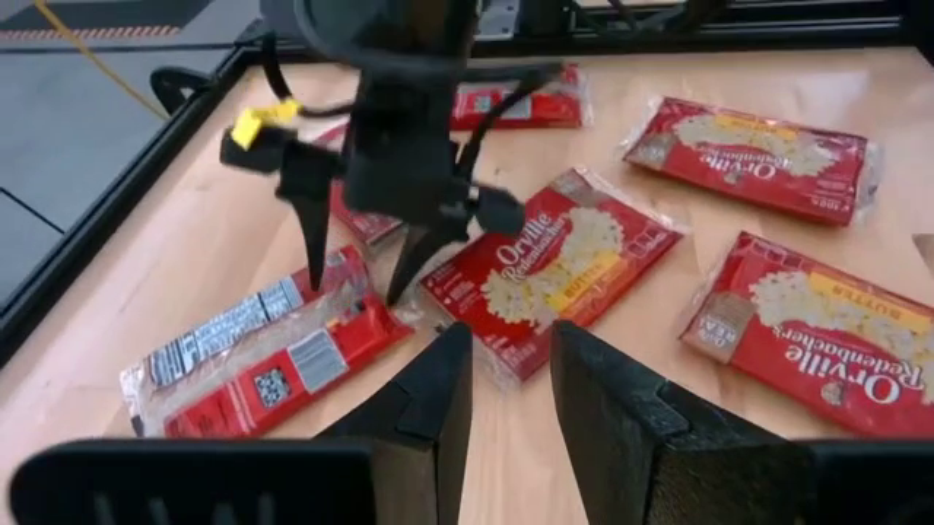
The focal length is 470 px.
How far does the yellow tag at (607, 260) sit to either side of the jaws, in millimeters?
81 millimeters to the right
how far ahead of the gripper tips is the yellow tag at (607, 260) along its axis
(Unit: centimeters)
roughly 20.5 centimeters
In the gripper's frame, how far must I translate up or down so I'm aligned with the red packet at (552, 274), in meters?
0.058 meters down
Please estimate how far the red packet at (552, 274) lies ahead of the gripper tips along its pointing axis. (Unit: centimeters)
roughly 20.1 centimeters
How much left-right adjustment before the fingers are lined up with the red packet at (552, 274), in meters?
0.044 meters to the right
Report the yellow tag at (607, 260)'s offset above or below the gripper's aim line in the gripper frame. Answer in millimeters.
49 millimeters down
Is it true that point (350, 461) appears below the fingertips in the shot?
yes
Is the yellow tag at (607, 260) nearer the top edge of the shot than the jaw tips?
yes
